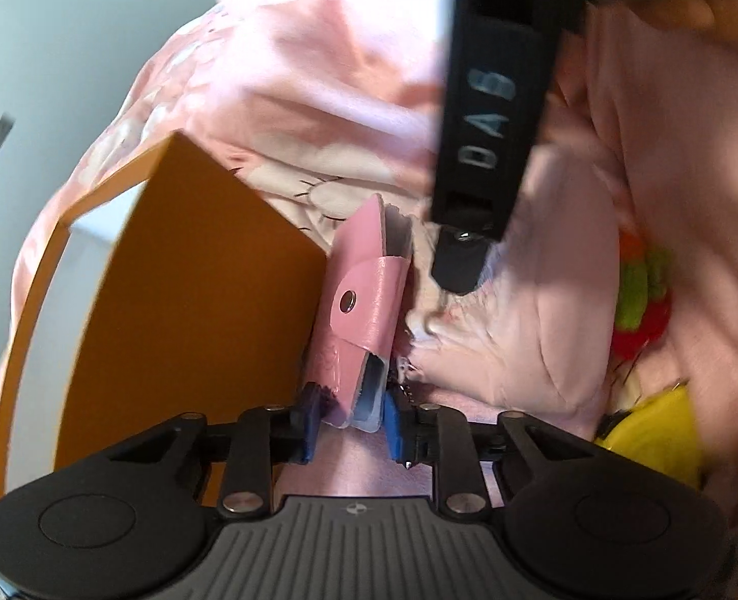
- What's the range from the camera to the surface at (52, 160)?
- Roughly 129.4 centimetres
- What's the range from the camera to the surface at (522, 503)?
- Roughly 5.6 centimetres
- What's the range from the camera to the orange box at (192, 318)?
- Roughly 14.7 centimetres
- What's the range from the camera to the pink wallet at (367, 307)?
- Roughly 15.5 centimetres
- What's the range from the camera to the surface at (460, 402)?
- Roughly 14.2 centimetres
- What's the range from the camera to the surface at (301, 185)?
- Roughly 21.9 centimetres
